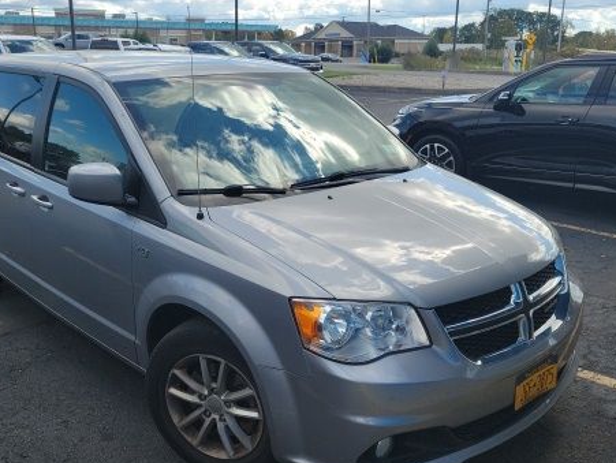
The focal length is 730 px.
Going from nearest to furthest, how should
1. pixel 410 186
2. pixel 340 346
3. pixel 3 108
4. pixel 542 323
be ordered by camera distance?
pixel 340 346, pixel 542 323, pixel 410 186, pixel 3 108

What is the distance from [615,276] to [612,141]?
197 cm

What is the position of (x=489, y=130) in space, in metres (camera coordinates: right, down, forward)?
(2.02, -1.12, 8.19)

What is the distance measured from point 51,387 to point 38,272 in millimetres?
668

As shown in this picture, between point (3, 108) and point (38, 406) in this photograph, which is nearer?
point (38, 406)

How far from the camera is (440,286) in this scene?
108 inches

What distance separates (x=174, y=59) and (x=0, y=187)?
53.1 inches

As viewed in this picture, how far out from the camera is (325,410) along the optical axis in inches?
103

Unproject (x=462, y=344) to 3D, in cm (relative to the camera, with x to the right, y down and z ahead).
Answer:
(58, 43, 275)

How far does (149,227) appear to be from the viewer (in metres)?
3.21

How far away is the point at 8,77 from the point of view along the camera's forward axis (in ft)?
14.8

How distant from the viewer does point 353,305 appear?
264 centimetres

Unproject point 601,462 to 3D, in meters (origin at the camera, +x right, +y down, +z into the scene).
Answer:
(1.33, 1.04, 3.34)

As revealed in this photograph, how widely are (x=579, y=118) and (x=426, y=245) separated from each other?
522cm

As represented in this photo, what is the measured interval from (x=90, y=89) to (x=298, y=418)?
2.05 meters

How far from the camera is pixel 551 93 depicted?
25.7ft

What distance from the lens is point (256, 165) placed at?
11.4ft

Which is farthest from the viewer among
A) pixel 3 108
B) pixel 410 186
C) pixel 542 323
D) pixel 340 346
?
pixel 3 108

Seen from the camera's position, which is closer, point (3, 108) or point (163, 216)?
point (163, 216)

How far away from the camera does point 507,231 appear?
3.28 meters

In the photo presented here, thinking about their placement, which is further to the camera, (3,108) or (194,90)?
(3,108)

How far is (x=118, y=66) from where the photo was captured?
12.7 feet

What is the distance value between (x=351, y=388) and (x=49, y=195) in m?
2.16
